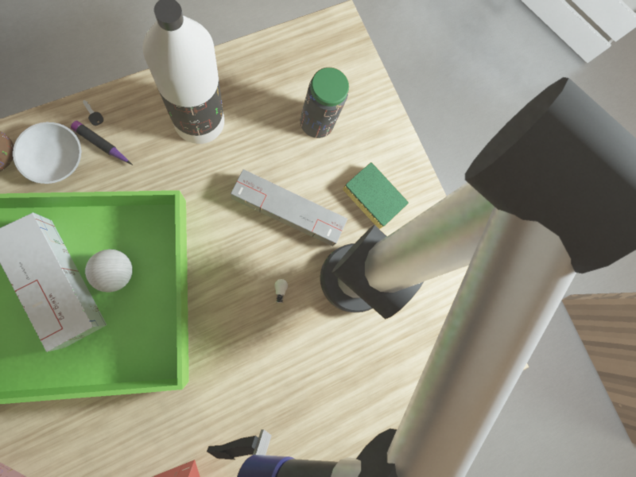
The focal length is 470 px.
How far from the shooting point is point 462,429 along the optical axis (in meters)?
0.370

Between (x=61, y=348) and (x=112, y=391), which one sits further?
(x=61, y=348)

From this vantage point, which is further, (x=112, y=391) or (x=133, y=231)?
(x=133, y=231)

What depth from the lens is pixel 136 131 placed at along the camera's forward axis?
31.59 inches

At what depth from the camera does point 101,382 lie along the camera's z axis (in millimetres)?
736

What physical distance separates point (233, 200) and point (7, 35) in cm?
121.9

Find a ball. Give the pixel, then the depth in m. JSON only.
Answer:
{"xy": [108, 270], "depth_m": 0.699}

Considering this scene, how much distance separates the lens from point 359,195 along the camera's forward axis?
0.809 m

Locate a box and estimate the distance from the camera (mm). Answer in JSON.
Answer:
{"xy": [48, 282], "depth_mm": 682}

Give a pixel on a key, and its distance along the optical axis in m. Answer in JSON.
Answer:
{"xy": [94, 115], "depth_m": 0.793}

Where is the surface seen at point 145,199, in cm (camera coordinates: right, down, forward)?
(-27.4, -6.3, 74.2)

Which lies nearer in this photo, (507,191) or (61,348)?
(507,191)

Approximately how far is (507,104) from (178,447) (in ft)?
5.102

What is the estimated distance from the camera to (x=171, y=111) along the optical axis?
2.300 feet

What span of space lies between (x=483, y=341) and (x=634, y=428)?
1.601 metres

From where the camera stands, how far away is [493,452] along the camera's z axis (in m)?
1.510

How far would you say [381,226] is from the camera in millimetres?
817

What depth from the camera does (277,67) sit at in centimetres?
85.5

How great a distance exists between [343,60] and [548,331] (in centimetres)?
122.5

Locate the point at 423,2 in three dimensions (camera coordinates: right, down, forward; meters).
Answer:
(0.386, -0.863, 1.706)

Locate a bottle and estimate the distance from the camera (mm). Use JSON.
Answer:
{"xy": [184, 72], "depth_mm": 579}
